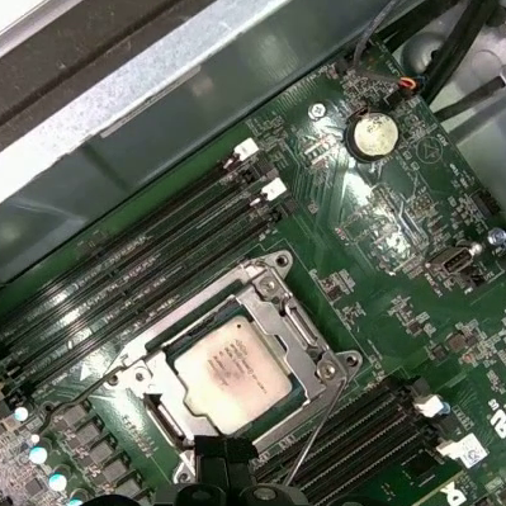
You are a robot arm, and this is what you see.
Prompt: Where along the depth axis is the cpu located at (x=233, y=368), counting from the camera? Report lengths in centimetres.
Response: 22.1 cm

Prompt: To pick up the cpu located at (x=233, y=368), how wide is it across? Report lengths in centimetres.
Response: 4.4 cm

